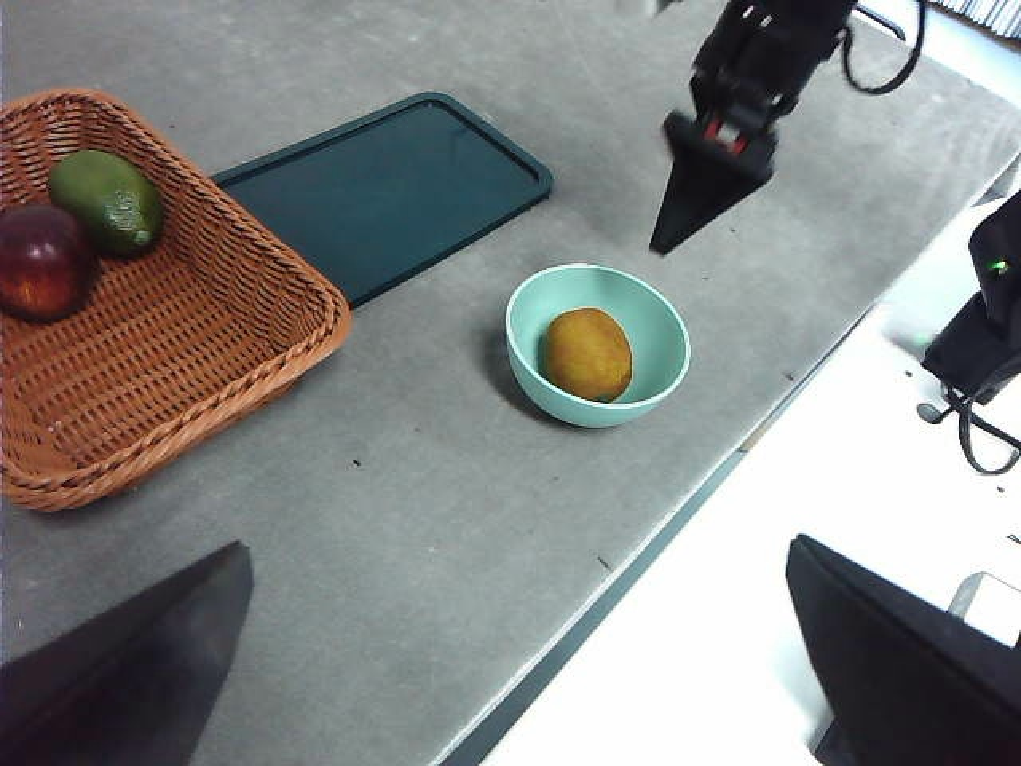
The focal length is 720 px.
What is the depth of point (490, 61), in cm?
72.8
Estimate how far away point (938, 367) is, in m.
0.554
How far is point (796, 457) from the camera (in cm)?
49.4
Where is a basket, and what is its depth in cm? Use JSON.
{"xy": [197, 331], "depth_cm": 46.0}
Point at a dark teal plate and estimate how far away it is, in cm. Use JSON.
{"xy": [388, 192], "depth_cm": 58.1}
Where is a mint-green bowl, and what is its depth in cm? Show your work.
Location: (554, 291)
Endpoints: (509, 356), (686, 332)
Span in pixels = √((686 − 509)² + (356 − 332)²) = 179 px
Real span ≈ 11.9 cm
Depth = focal length × real span / span in pixels = 720 × 11.9 / 179 = 47.9 cm
